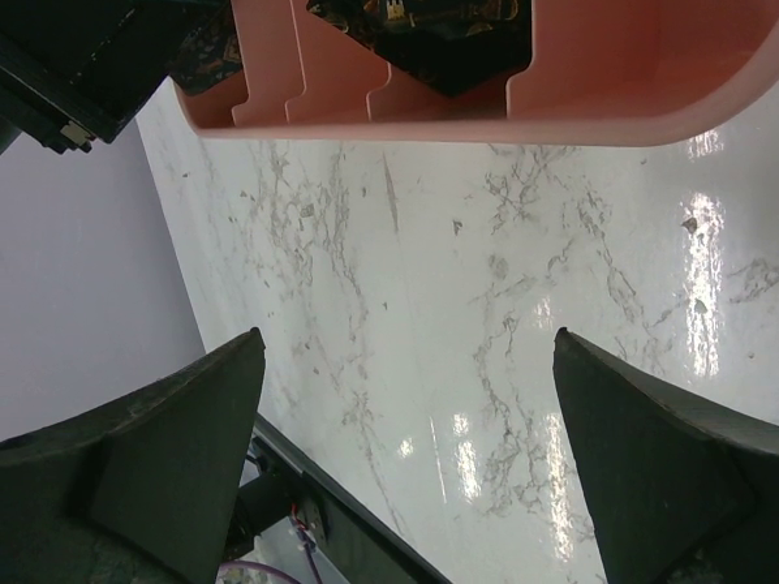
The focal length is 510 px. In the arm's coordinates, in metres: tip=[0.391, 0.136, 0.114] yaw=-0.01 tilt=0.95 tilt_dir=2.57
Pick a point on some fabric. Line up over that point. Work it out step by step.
Fabric: at (447, 20)
Where the gripper would land: (598, 255)
Gap right in the image ≈ 0.003 m
Gap up in the image ≈ 0.085 m
Image right, in the arm's axes = (cos(yaw), sin(yaw)) = (cos(-0.01), sin(-0.01)) = (1.000, -0.010)
Image up, in the arm's axes = (-sin(yaw), cos(yaw)) = (0.010, 1.000)
Move = gap right × image right + gap up × image up = 0.003 × (1.000, -0.010) + 0.085 × (0.010, 1.000) = (0.004, 0.085) m
New position = tip + move = (0.391, 0.136) + (0.004, 0.085) = (0.395, 0.221) m
Length of the move = √(0.004² + 0.085²) = 0.085 m
Already lined up (within 0.02 m)? 0.085 ≥ 0.02, so no
